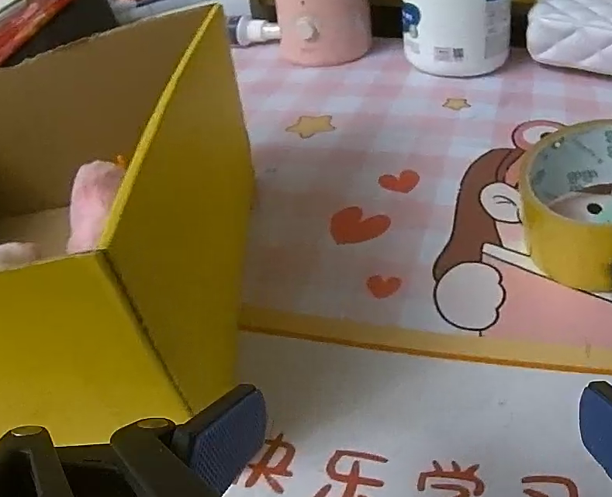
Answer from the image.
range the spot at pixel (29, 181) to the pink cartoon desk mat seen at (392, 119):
0.27 meters
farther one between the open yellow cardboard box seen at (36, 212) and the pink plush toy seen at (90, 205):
the open yellow cardboard box
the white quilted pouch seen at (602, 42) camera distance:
0.40 meters
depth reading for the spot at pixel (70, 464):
0.09 meters
